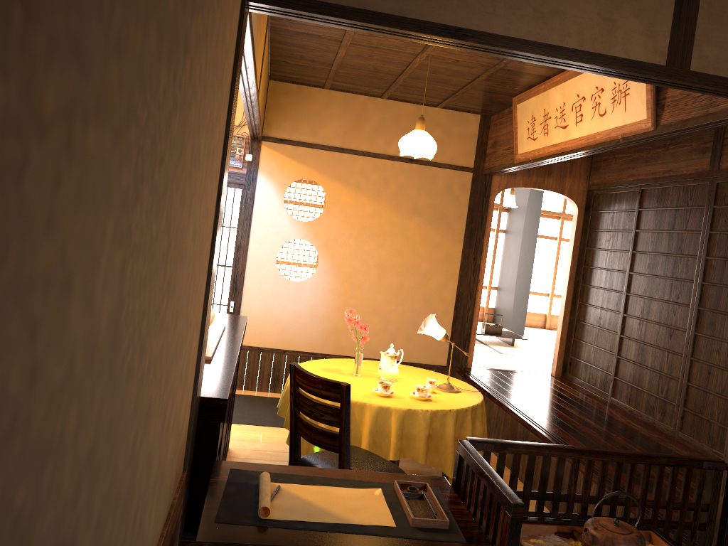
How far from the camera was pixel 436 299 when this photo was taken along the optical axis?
6442 millimetres

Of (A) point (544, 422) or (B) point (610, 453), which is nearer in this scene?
(B) point (610, 453)

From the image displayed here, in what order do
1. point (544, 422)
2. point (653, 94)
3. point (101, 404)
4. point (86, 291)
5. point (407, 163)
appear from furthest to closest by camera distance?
point (407, 163) > point (544, 422) > point (653, 94) > point (101, 404) > point (86, 291)

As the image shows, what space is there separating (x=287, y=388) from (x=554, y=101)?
9.45 ft

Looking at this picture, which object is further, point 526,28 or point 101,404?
point 526,28

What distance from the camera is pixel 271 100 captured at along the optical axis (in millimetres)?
6101

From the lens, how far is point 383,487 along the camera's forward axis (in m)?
2.25

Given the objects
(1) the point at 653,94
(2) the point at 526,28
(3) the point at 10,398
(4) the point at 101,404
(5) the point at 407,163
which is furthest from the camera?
(5) the point at 407,163

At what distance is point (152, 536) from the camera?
1.59 meters

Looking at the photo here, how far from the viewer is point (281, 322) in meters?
6.22

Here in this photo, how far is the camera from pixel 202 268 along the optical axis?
6.63 ft

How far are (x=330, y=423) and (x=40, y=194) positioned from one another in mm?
2671

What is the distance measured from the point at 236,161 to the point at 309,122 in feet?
2.65

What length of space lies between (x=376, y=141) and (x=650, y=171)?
8.32 feet

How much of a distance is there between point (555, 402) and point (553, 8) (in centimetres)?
391

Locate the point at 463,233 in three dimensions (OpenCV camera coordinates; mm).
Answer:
(1022, -217, 6451)

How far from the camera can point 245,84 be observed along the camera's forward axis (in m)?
3.73

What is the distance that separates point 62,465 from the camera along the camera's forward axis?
698 mm

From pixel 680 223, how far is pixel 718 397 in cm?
142

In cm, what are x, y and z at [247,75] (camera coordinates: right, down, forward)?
(-64, -99, 347)

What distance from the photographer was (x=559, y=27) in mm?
2442

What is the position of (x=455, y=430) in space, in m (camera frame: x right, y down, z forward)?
(0.55, 1.06, 3.79)

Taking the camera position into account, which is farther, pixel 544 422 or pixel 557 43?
pixel 544 422
